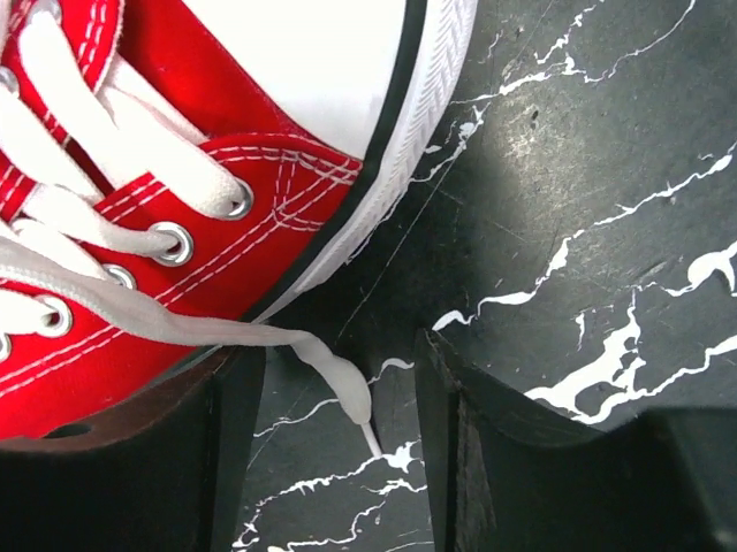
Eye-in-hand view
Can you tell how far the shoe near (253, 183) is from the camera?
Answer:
0.099 m from the camera.
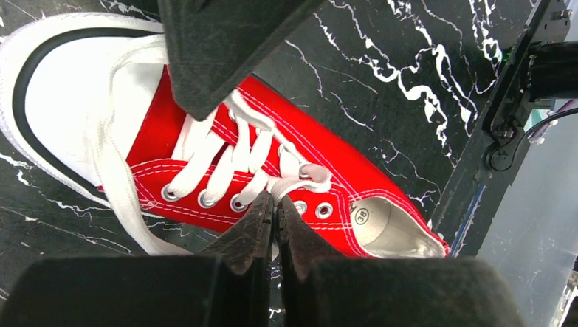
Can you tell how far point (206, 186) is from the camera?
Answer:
0.143 m from the camera.
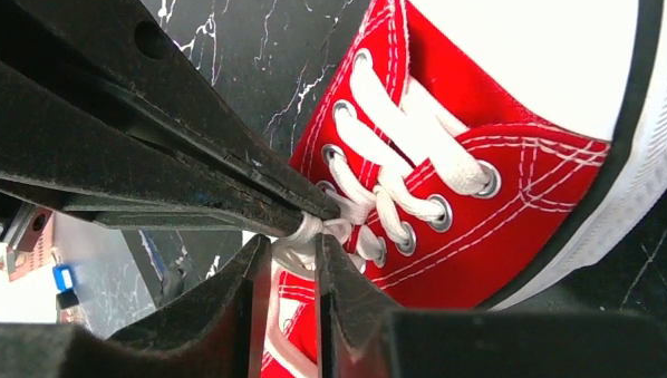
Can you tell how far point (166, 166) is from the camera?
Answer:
0.116 m from the camera.
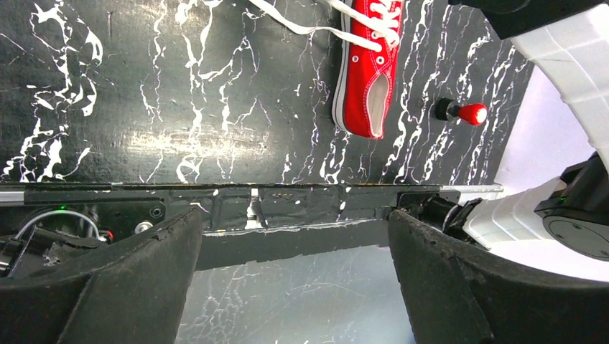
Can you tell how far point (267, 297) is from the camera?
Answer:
0.501 m from the camera.
